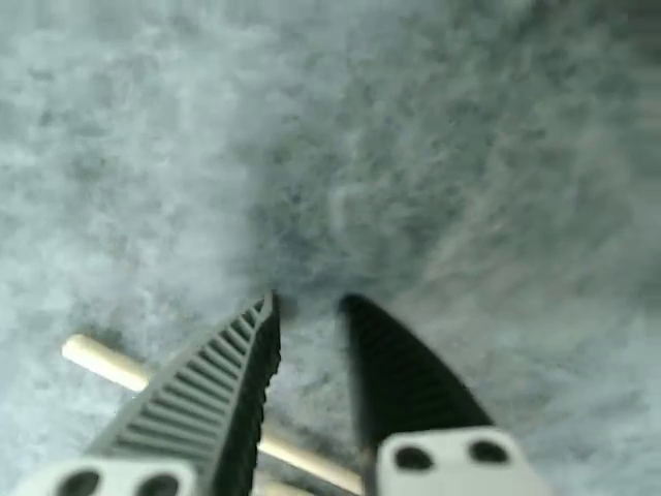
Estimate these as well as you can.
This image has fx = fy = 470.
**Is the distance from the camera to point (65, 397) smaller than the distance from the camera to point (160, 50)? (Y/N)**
N

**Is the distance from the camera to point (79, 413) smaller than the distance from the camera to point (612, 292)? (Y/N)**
N

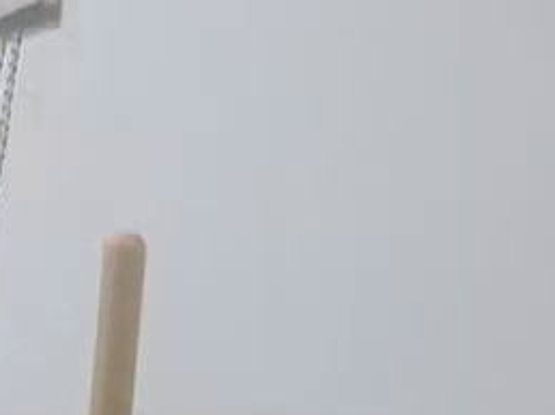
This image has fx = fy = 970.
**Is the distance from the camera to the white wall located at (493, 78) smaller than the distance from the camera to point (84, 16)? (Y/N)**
Y

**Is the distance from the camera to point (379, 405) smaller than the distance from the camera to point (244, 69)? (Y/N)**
Y

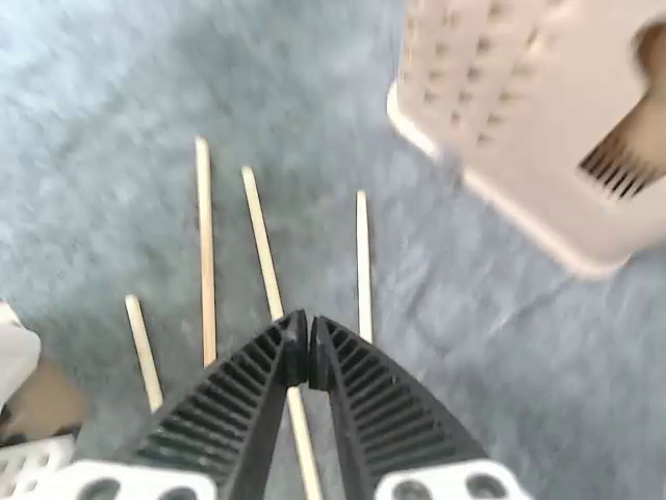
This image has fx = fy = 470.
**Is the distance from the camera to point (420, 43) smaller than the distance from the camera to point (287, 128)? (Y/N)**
Y

